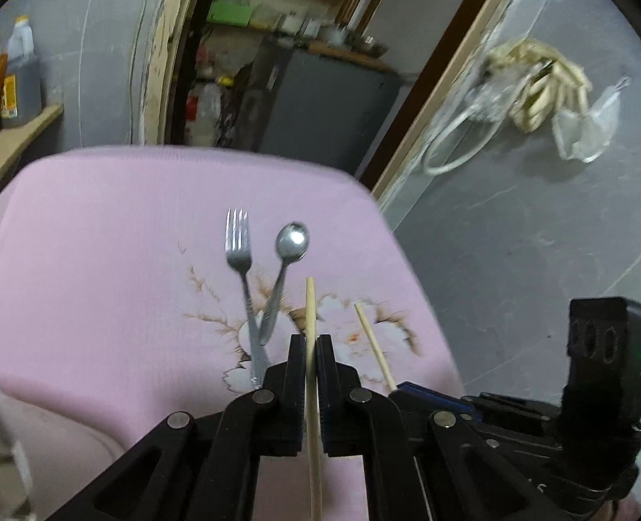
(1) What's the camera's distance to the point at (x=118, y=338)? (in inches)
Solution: 6in
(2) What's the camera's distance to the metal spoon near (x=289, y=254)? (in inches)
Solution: 11in
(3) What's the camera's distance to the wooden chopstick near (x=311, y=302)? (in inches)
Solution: 6in
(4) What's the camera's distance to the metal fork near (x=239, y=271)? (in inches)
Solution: 10in
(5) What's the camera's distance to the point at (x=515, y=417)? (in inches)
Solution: 5in
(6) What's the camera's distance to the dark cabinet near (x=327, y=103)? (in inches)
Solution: 36in
